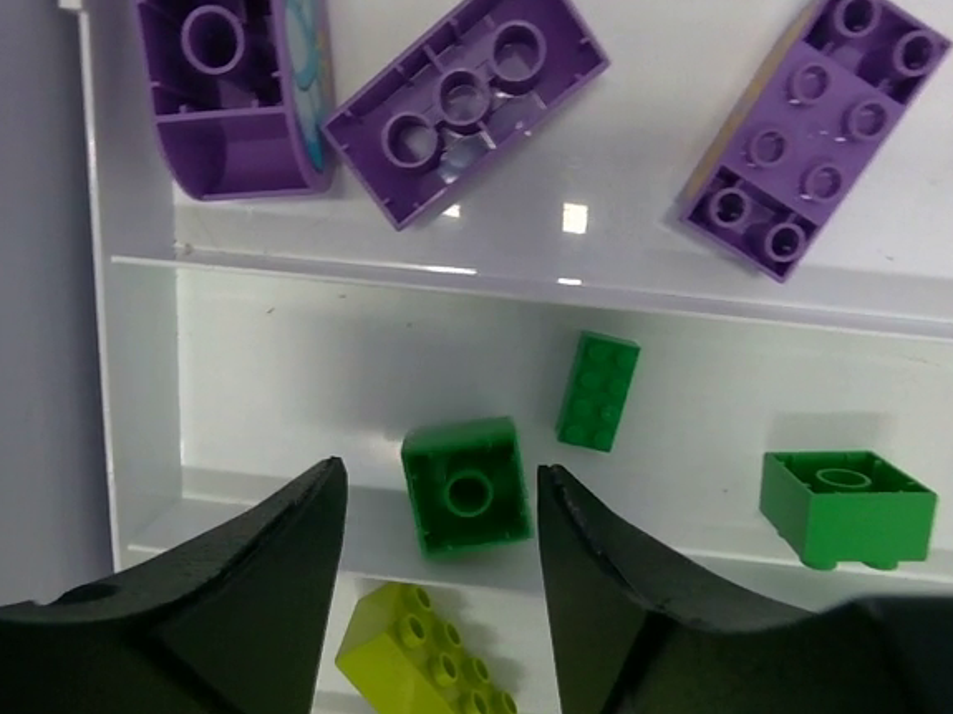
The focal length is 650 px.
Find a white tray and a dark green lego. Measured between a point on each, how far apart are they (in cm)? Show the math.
White tray: pixel (244, 376), depth ~ 19.8 cm
Dark green lego: pixel (461, 466), depth ~ 17.9 cm
Gap in the image plane ~ 7.1 cm
Depth gap = 19.8 - 17.9 = 1.9 cm
Straight-line distance = sqrt(gap in the image plane**2 + depth gap**2) = sqrt(7.1**2 + 1.9**2) = 7.3 cm
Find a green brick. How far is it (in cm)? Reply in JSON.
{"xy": [841, 507], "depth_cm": 16.5}
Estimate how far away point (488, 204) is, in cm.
18.0
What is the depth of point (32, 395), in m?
0.158
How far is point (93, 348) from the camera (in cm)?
17.9
